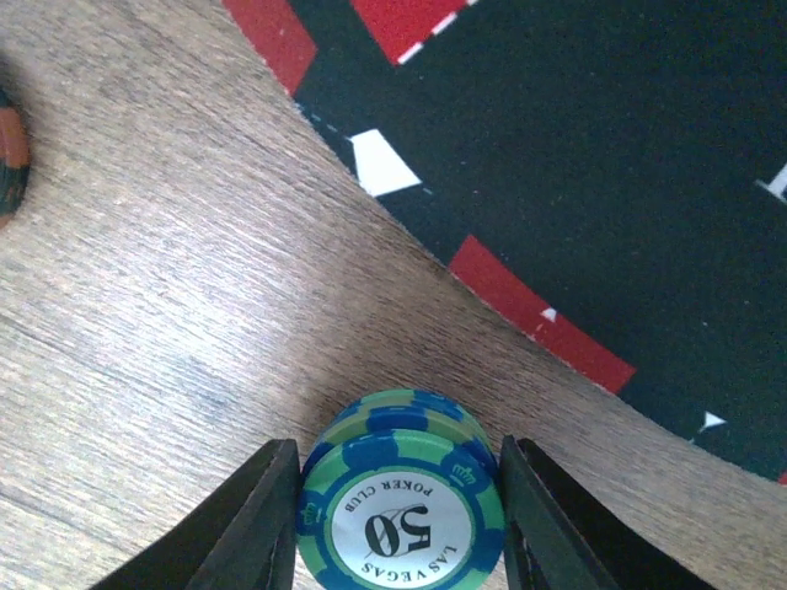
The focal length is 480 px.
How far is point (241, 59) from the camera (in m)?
0.088
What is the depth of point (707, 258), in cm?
9.2
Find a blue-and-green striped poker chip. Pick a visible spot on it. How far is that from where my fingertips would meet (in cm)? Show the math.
Where the fingertips would meet: pixel (399, 468), depth ~ 9.5 cm
Blue-and-green striped poker chip: pixel (400, 510), depth ~ 8.7 cm
Ahead = object depth - fingertip depth = 8.7 - 9.5 = -0.8 cm
Right of the fingertips ~ 0.0 cm
Down from the fingertips ~ 0.5 cm
Straight-line distance = sqrt(ahead**2 + right**2 + down**2) = sqrt((-0.8)**2 + 0.0**2 + 0.5**2) = 0.9 cm
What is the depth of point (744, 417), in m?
0.099
